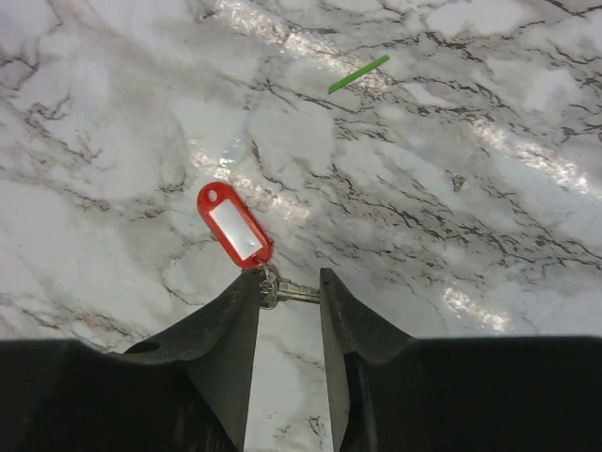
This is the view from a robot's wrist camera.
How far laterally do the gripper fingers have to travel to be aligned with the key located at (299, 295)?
right 4 mm
